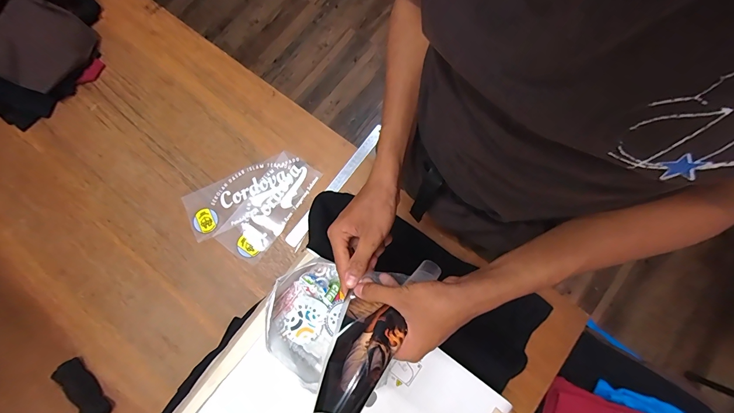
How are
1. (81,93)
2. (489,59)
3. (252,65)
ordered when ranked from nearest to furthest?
(489,59), (81,93), (252,65)

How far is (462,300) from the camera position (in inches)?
12.98

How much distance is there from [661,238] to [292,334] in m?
0.458

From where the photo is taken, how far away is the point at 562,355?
0.654m

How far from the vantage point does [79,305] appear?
668 millimetres

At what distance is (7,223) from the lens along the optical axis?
0.701m

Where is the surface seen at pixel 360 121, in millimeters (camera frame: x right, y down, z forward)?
(-30, -417, 1619)

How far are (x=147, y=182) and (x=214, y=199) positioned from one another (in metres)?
0.165

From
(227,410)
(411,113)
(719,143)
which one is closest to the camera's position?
(719,143)

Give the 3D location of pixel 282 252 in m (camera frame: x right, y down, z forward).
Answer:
(-0.181, 0.098, 0.703)

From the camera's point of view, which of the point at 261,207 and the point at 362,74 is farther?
the point at 362,74

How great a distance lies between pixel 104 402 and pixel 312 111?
1.300 meters

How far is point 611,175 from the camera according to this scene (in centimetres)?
25.9

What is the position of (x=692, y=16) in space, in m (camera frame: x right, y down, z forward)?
(0.154, -0.090, 0.156)

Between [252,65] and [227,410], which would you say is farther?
[252,65]

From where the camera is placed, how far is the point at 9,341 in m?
0.679

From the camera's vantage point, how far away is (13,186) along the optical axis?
2.317 feet

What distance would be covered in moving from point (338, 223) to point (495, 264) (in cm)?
17.9

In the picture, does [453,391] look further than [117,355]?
No

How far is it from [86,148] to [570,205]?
925 mm

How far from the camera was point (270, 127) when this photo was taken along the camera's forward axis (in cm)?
76.1

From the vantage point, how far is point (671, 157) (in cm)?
19.9

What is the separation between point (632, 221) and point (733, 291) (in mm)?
1802
